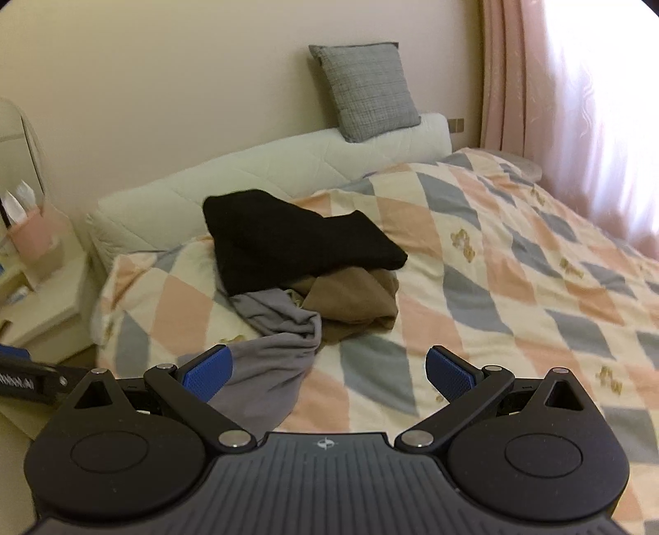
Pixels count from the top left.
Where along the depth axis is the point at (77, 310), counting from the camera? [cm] 58.3
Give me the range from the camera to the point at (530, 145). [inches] 52.0
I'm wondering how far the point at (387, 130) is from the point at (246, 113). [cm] 52.7
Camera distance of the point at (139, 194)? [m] 0.743
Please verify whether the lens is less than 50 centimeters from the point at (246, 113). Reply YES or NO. NO
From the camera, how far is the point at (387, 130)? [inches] 42.1
